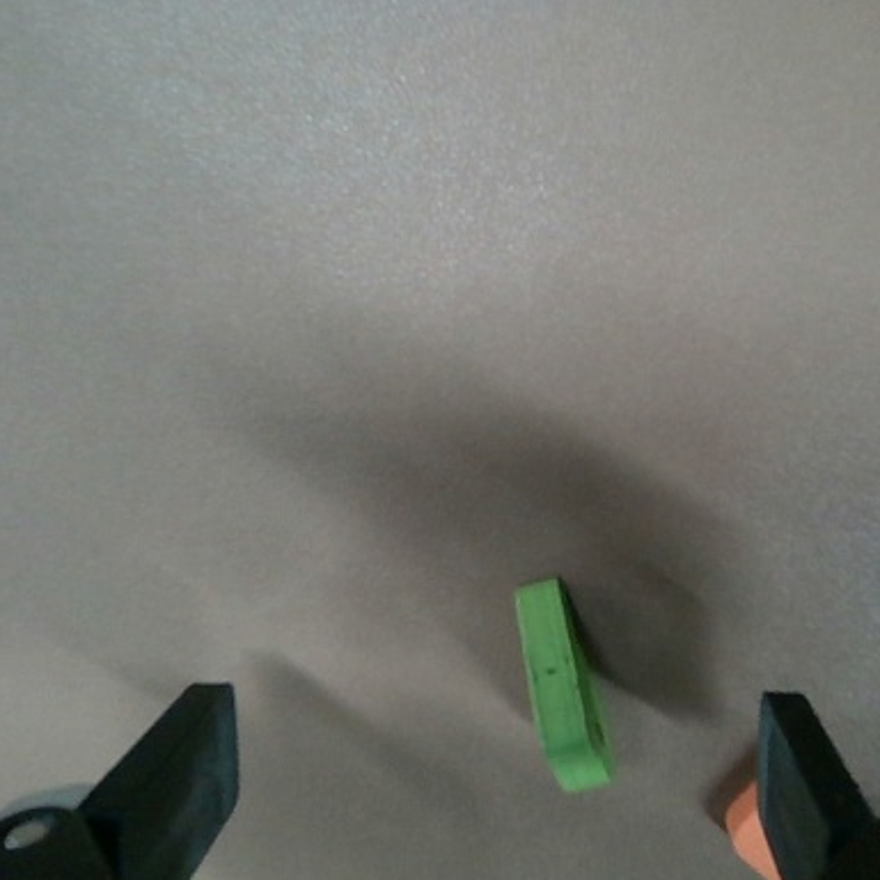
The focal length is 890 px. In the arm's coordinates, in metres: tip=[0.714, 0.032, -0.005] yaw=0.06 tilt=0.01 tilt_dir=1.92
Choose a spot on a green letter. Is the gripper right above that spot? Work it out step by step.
Green letter: pixel (564, 684)
Where the gripper would land: (499, 733)
Gap right in the picture ≈ 0.012 m
Gap up in the picture ≈ 0.014 m
Picture right, in the arm's axes = (cos(yaw), sin(yaw)) = (cos(0.06), sin(0.06)) = (0.998, 0.060)
Picture up, in the arm's axes = (-sin(yaw), cos(yaw)) = (-0.060, 0.998)
Move = gap right * picture right + gap up * picture up = 0.012 * (0.998, 0.060) + 0.014 * (-0.060, 0.998) = (0.011, 0.015) m
New position = tip + move = (0.714, 0.032) + (0.011, 0.015) = (0.725, 0.047) m
Length of the move = sqrt(0.011^2 + 0.015^2) = 0.019 m
Lined up (within 0.02 m)? 0.019 < 0.02, so yes
